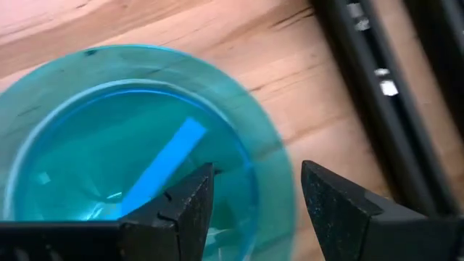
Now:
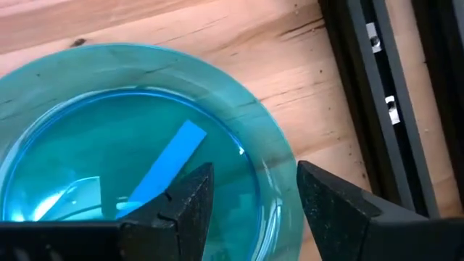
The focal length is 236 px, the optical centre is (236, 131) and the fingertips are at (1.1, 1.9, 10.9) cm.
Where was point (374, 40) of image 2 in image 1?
[359, 19]
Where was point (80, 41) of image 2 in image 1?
[92, 51]
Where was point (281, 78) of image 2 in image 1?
[276, 66]
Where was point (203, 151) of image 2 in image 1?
[202, 145]
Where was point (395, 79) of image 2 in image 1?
[385, 52]
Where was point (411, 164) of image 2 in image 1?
[414, 139]
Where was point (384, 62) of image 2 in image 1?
[373, 38]
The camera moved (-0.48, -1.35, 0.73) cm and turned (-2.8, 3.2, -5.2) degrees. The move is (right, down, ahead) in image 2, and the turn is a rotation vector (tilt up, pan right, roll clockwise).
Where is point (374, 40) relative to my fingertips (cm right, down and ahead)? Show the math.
Match in image 1: (359, 19)
Lens distortion: small
With the camera's turn undone = (359, 19) rotated by (2.8, -3.2, 5.2) degrees = (355, 19)
Shift in y = 19 - 40 = -21 px
Pixels from centre = 19 - 131 = -112 px
Depth = (focal length · move down - pixels from centre · move ahead) / shift = (236 · (-1.35) - (-112) · 0.73) / (-21) = (-318.6 - (-81.76)) / (-21) = -236.84 / (-21) = 11.3 cm
Right of the camera = (x - centre x) · depth / focal length = (374 - 236) · 11.3 / 236 = 6.6 cm
Down from the camera = (y - centre y) · depth / focal length = (40 - 131) · 11.3 / 236 = -4.4 cm
From the fingertips = (right, down, depth) - fingertips = (6.6, -4.4, 11.3) - (1.1, 1.9, 10.9) = (5.5, -6.3, 0.4) cm
Between the fingers? no
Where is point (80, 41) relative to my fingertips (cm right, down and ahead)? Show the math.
Match in image 1: (92, 51)
Lens distortion: small
With the camera's turn undone = (92, 51) rotated by (2.8, -3.2, 5.2) degrees = (79, 21)
Shift in y = 21 - 41 = -20 px
Pixels from centre = 21 - 131 = -110 px
Depth = (focal length · move down - pixels from centre · move ahead) / shift = (236 · (-1.35) - (-110) · 0.73) / (-20) = (-318.6 - (-80.3)) / (-20) = -238.3 / (-20) = 11.9 cm
Right of the camera = (x - centre x) · depth / focal length = (80 - 236) · 11.9 / 236 = -7.9 cm
Down from the camera = (y - centre y) · depth / focal length = (41 - 131) · 11.9 / 236 = -4.5 cm
From the fingertips = (right, down, depth) - fingertips = (-7.9, -4.5, 11.9) - (1.1, 1.9, 10.9) = (-9.0, -6.4, 1.0) cm
Between the fingers? no
